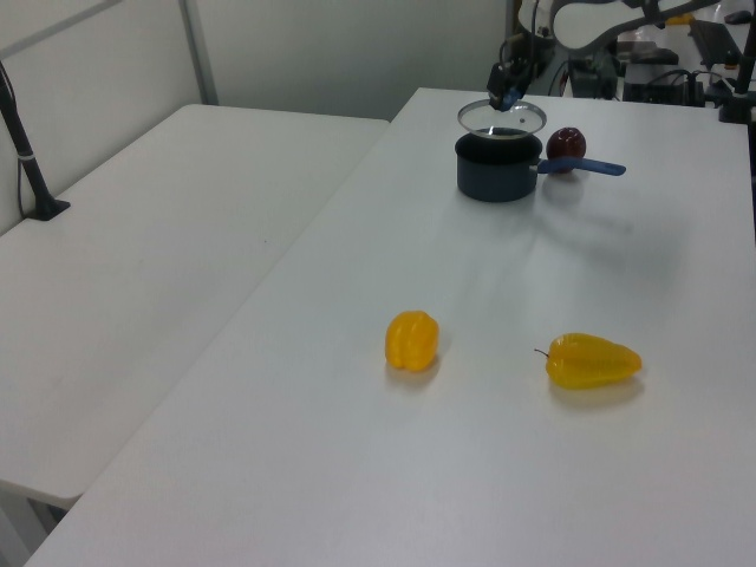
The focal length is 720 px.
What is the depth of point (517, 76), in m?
1.285
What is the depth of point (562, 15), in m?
1.052
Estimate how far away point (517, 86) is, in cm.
137.3
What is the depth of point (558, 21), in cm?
106.1
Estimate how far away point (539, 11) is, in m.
1.166
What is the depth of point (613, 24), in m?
1.023
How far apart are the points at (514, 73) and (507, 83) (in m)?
0.023
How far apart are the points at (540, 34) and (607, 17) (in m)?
0.187
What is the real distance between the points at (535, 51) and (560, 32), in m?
0.165
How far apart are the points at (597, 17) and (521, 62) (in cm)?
24.5
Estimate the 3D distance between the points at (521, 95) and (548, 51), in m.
0.145
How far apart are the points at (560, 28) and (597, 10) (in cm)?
5.9
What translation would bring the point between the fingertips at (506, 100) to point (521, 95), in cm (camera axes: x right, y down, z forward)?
3.0, -1.2, 0.5
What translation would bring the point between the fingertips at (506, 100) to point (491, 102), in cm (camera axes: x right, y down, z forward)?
-3.1, 0.9, -2.9
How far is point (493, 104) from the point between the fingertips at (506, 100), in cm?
4.6
